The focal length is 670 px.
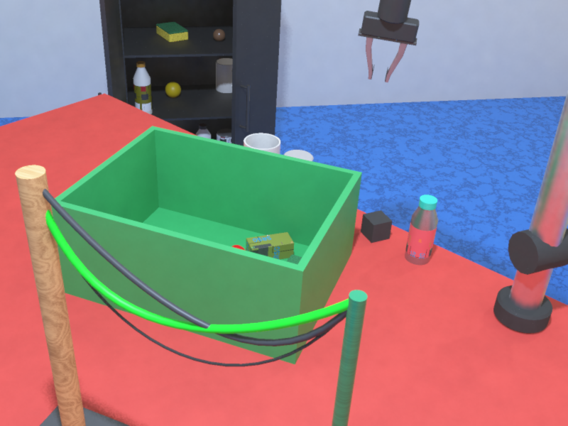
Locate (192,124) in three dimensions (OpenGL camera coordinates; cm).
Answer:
(-37.8, 36.3, -274.6)

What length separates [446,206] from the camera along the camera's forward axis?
289.4 cm

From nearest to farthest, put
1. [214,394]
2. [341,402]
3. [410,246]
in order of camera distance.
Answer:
[341,402]
[214,394]
[410,246]

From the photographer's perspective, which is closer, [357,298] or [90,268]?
[357,298]

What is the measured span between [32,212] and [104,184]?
46.9 centimetres

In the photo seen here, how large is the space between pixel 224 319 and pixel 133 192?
0.345 meters

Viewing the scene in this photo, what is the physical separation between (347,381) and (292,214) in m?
0.625

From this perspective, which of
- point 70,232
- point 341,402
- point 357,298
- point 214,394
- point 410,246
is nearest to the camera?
point 357,298

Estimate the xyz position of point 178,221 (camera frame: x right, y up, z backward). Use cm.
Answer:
(-20.0, -1.7, -126.7)

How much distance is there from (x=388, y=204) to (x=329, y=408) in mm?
2039

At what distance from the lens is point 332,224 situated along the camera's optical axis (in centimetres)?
99.1

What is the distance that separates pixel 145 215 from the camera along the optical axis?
1.261 meters

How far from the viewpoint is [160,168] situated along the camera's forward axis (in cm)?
125.8

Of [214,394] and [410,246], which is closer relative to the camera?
[214,394]

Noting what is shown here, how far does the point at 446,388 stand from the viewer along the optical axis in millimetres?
949

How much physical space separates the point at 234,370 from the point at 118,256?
24.0 centimetres

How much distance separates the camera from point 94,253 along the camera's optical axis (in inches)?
39.69

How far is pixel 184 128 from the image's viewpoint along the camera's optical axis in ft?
9.015

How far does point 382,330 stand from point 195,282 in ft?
0.999

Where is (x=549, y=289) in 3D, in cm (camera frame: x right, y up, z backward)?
(96.9, -27.8, -243.4)

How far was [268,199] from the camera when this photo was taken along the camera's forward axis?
1203mm

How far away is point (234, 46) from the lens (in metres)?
2.089
